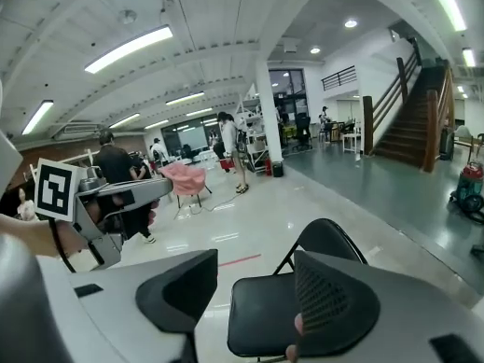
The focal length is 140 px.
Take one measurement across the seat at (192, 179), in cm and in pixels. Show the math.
True size ≈ 71.7 cm
Edges: (173, 190), (205, 173)
Size in pixels = √((205 - 173)² + (190 - 173)²) = 36 px
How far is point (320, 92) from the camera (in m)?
4.231
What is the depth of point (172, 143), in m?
4.447
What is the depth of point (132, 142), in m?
4.184
